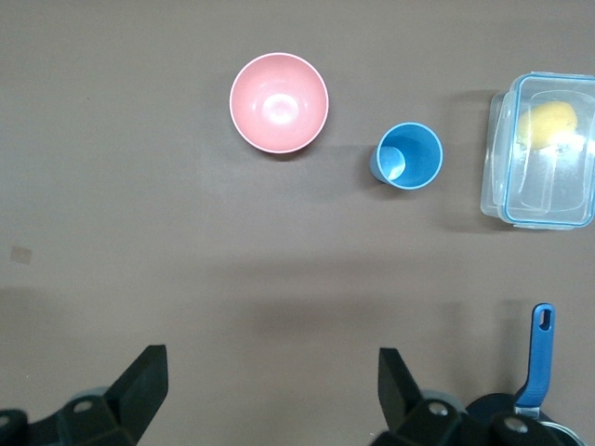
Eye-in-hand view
Operator: Moving the blue cup @ (405, 162) away from the photo's centre by pulling: which side is the puller on, left or right?
1. right
2. left
Robot: 1.
Operator: Suppose you stand behind the camera facing the same way. Which shoulder, right or left, is the blue cup @ (405, 162) closer to?
1. left
2. right
Robot: 2.
